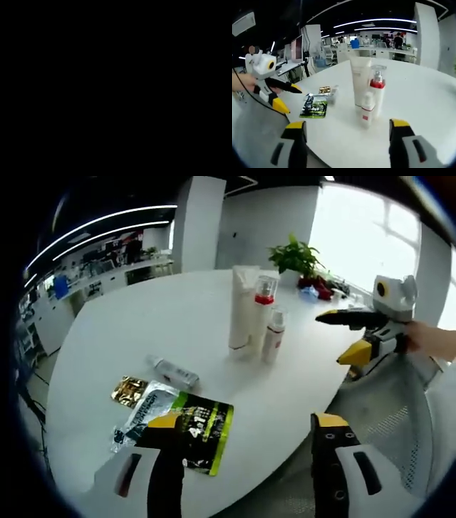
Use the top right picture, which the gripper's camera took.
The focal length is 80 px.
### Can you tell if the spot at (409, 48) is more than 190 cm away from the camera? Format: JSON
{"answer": true}

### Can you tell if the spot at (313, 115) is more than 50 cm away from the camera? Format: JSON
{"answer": false}

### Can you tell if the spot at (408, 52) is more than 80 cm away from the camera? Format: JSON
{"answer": true}

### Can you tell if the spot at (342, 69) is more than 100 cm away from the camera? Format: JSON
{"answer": false}

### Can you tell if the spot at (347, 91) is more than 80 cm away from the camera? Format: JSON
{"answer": false}

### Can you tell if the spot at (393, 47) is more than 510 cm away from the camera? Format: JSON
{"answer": false}

